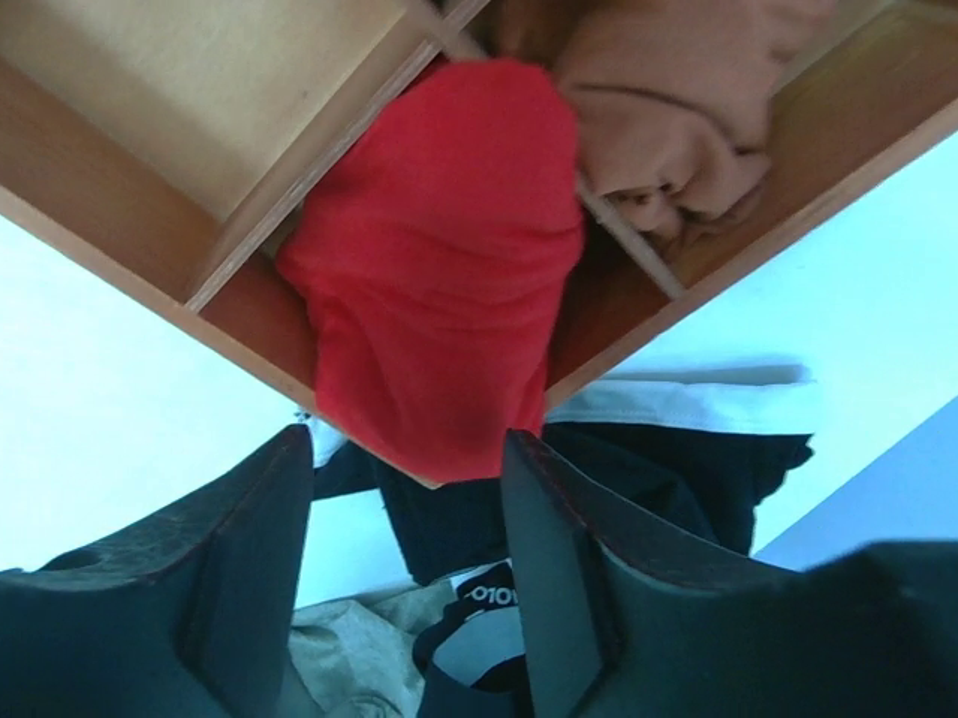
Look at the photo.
(1) Is the gripper more to the left than the dark garment at pixel (693, 474) is? True or false?
Solution: True.
(2) Robot, how far forward along the approach axis is the pale grey-white garment at pixel (349, 634) from your fingertips? [m] Number only.
Solution: 0.013
(3) I need to center on the pale grey-white garment at pixel (349, 634). Shift left or right?
Solution: left
(4) Along the gripper's forward direction, how far do the fingertips have left to the dark garment at pixel (693, 474)? [m] Number only.
Solution: 0.033
